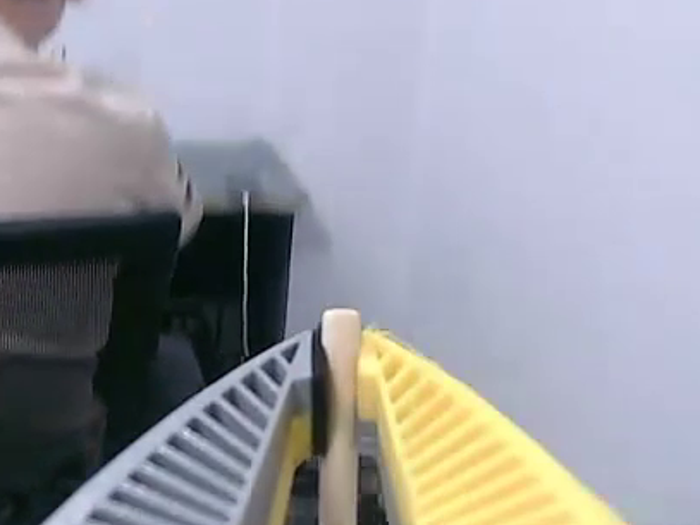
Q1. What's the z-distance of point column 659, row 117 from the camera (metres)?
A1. 0.962 m

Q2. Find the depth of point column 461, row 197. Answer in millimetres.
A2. 1449 mm

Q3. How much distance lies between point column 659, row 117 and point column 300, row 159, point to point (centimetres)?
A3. 90.0 cm

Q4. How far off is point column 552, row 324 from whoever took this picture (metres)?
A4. 1.228 m

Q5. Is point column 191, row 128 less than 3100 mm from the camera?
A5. Yes

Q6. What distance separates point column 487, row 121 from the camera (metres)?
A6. 1.331 m

